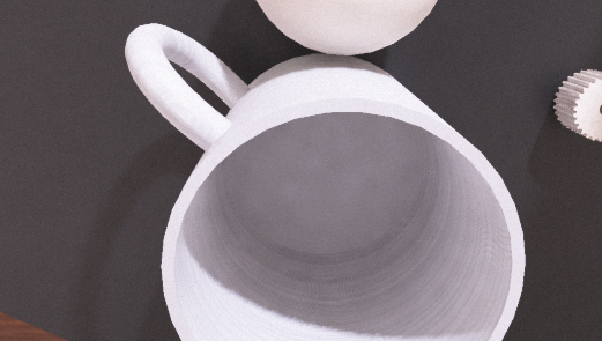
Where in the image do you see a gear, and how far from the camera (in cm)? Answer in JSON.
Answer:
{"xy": [587, 99], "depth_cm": 21.7}

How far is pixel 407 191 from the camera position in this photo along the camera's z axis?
24.2 centimetres

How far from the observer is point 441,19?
226 millimetres

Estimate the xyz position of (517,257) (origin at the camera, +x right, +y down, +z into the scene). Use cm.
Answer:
(5.1, 2.1, 13.9)

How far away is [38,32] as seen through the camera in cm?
22.7

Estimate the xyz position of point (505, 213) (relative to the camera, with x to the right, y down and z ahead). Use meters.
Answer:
(0.047, 0.010, 0.136)

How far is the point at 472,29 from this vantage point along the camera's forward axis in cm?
22.7

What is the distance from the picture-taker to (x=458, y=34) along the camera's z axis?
0.748 feet

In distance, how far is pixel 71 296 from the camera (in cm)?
26.0

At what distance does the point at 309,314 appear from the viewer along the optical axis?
0.657 feet

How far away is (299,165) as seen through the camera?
238mm

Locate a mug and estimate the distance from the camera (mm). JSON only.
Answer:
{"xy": [331, 231], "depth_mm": 247}

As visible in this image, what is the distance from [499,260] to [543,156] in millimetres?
110

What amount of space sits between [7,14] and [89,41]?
0.106 feet
